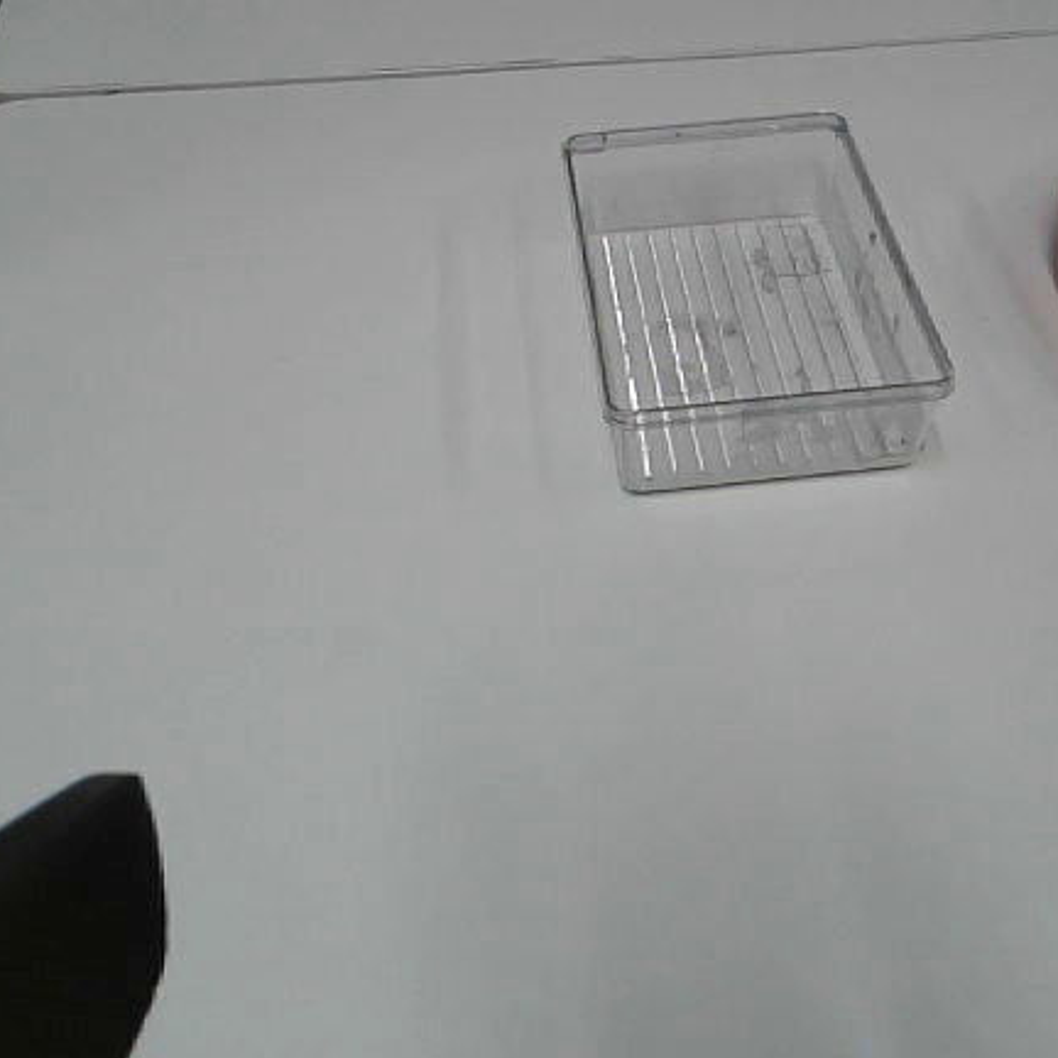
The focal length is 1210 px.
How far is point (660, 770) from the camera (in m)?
0.400
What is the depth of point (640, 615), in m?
0.443
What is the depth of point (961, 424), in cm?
50.8
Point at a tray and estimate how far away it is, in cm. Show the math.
Location: (912, 331)
Edge pixels: (591, 320), (912, 278)
Size in pixels = √((912 - 591)² + (320 - 278)²) = 324 px
Real size ≈ 14.5 cm
Distance = focal length × real size / size in pixels = 1210 × 14.5 / 324 = 54.2 cm
